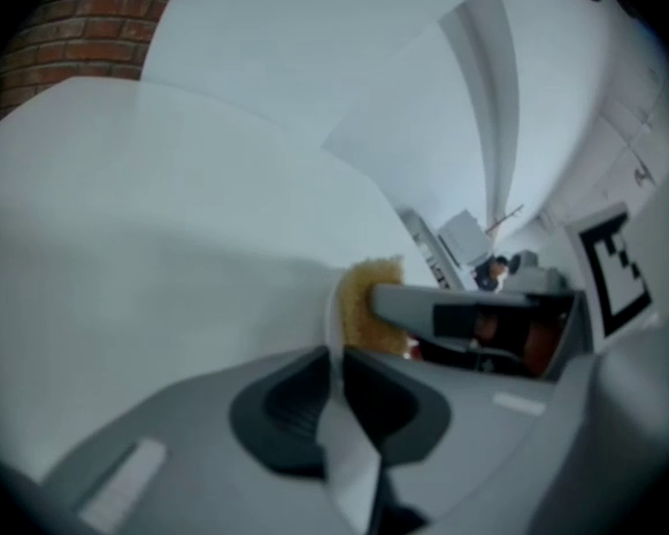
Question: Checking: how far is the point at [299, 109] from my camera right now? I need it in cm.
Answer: Approximately 27.7 centimeters

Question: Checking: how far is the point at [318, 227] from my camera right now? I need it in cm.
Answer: Approximately 19.7 centimeters

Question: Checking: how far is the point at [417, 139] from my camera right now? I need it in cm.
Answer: Approximately 61.1 centimeters

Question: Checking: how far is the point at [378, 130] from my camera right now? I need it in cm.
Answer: Approximately 53.7 centimeters

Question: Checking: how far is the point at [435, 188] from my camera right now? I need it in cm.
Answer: Approximately 97.6 centimeters

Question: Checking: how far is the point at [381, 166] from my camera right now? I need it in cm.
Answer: Approximately 70.3 centimeters

